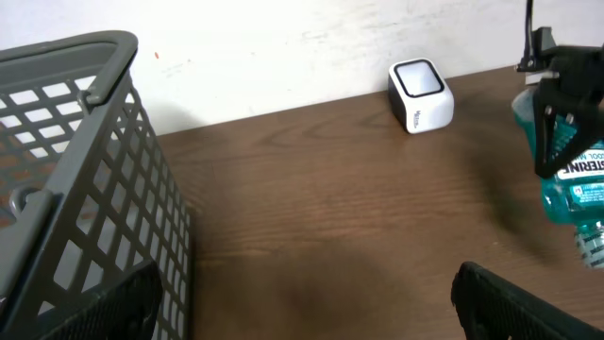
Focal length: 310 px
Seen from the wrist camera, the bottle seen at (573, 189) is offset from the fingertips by 10 inches right.
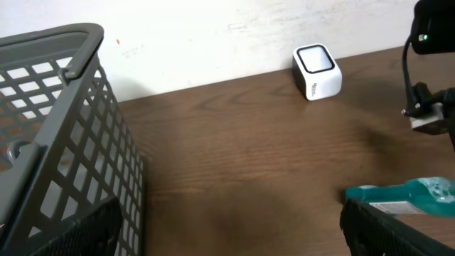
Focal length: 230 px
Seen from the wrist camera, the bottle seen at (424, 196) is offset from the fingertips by 9 inches right.
